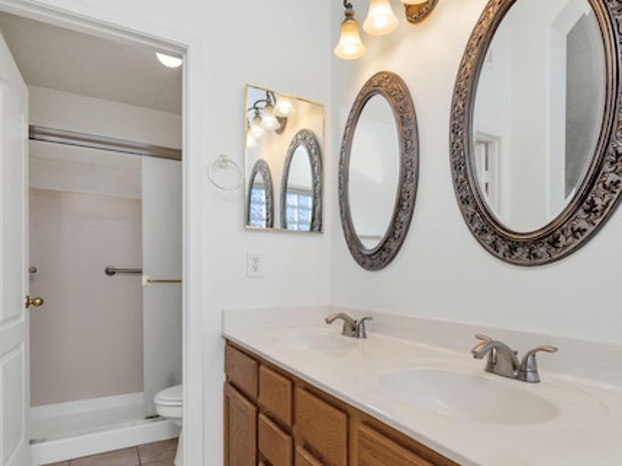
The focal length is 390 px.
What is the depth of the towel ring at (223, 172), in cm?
168.8
